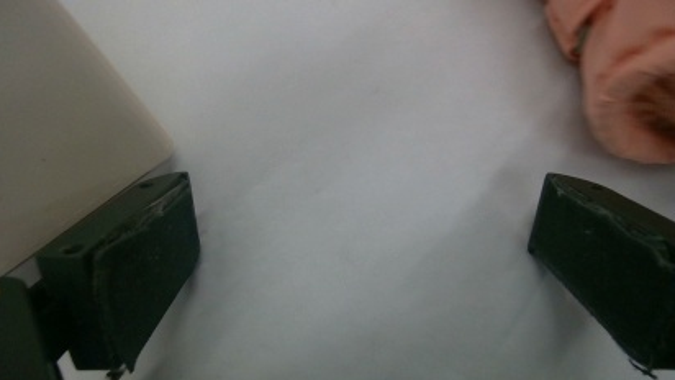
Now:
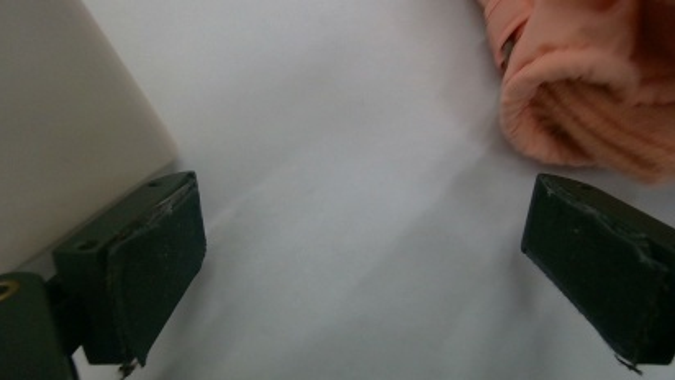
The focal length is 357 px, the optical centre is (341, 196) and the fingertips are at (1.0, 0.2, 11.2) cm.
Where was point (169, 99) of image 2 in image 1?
[167, 92]
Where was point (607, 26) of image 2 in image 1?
out of view
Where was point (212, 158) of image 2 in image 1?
[212, 154]
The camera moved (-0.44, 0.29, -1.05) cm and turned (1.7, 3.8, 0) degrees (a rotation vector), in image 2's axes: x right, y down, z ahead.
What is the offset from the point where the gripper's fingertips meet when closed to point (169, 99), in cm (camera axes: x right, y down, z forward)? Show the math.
In image 1: (167, 92)
Lens distortion: small
Without the rotation = (167, 92) rotated by (-1.7, -3.8, 0) degrees = (138, 100)
Shift in x = 138 - 169 = -31 px
Pixels from centre = 138 - 341 = -203 px
Depth = (focal length * move right - pixels from centre * move ahead) / shift = (357 * (-0.44) - (-203) * (-1.05)) / (-31) = (-157.08 - 213.15) / (-31) = -370.23 / (-31) = 11.9 cm
Right of the camera = (x - centre x) * depth / focal length = (169 - 341) * 11.9 / 357 = -5.7 cm
Down from the camera = (y - centre y) * depth / focal length = (99 - 196) * 11.9 / 357 = -3.2 cm
From the fingertips = (right, down, depth) - fingertips = (-5.7, -3.2, 11.9) - (1.0, 0.2, 11.2) = (-6.7, -3.4, 0.7) cm
Is that point where the fingertips would close? no
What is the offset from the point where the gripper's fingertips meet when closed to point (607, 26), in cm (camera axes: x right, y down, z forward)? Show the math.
In image 1: out of view, so can't triangulate
Estimated depth ~ 9.8 cm
Right of the camera = (x - centre x) * depth / focal length = (607 - 341) * 9.8 / 357 = 7.3 cm
Down from the camera = (y - centre y) * depth / focal length = (26 - 196) * 9.8 / 357 = -4.7 cm
From the fingertips = (right, down, depth) - fingertips = (7.3, -4.7, 9.8) - (1.0, 0.2, 11.2) = (6.3, -4.9, -1.4) cm
Is that point where the fingertips would close? no
